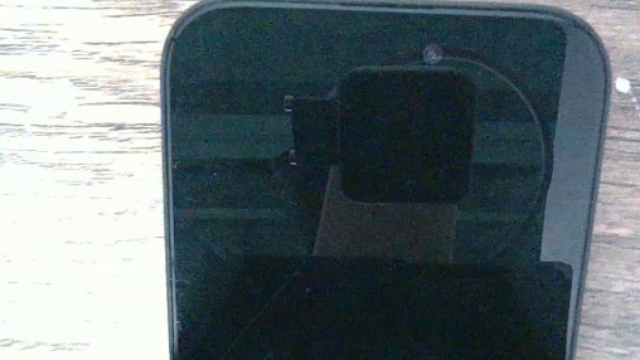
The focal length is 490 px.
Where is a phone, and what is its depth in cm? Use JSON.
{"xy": [379, 249], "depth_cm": 8.3}
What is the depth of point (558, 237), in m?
0.083
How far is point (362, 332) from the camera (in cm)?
8.5
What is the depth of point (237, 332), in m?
0.086
